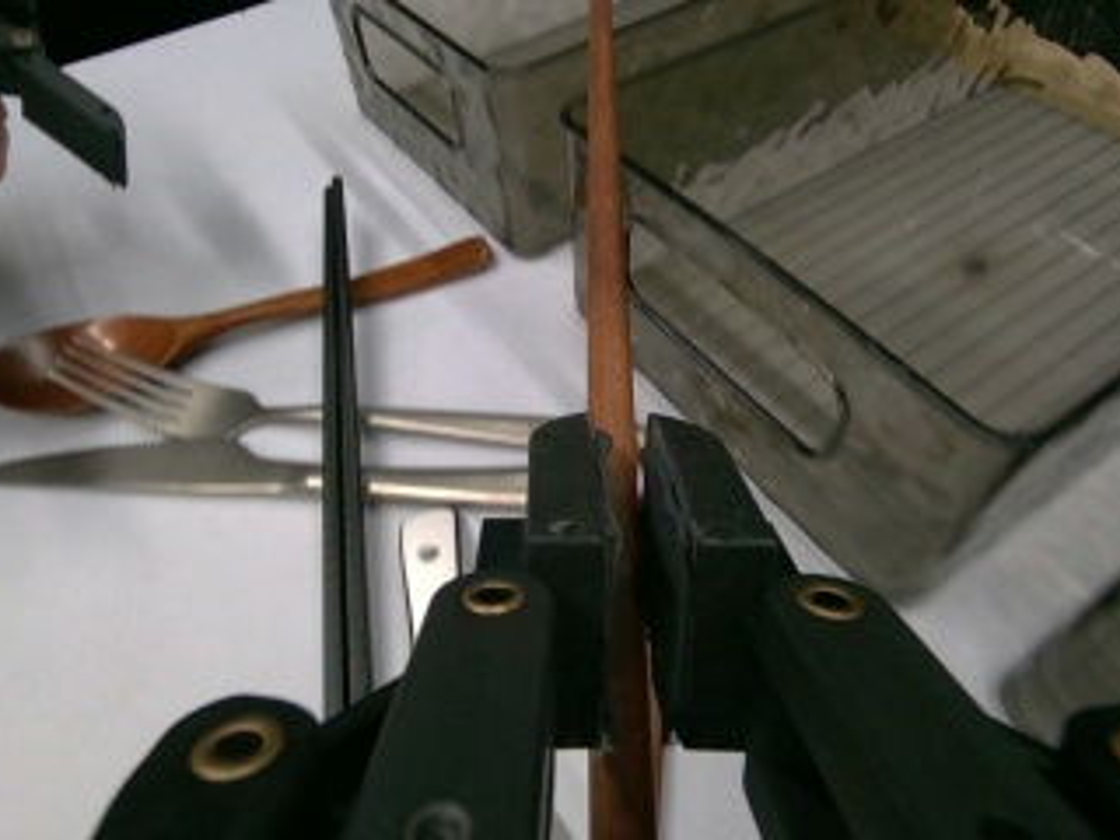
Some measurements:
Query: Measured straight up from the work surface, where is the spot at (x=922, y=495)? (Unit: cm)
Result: Measured up from the work surface, the spot at (x=922, y=495) is at 4.8 cm.
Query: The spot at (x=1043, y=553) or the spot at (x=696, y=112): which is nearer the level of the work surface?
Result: Of the spot at (x=1043, y=553) and the spot at (x=696, y=112), the spot at (x=1043, y=553) is lower.
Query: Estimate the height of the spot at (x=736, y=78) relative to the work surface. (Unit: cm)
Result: The spot at (x=736, y=78) is 6.0 cm above the work surface.
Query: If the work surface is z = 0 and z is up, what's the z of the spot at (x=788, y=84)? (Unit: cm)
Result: The spot at (x=788, y=84) is 4.8 cm above the work surface.
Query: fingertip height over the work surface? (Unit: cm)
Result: The tool tip's height over the work surface is 10.0 cm.
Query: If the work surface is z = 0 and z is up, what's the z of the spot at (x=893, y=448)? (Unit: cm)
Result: Measured up from the work surface, the spot at (x=893, y=448) is at 5.5 cm.
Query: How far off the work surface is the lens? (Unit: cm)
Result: The lens's height over the work surface is 19.4 cm.
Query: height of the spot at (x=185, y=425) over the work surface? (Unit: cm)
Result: The spot at (x=185, y=425) is 0.0 cm above the work surface.
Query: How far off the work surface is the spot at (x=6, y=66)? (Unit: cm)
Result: Relative to the work surface, the height of the spot at (x=6, y=66) is 8.8 cm.
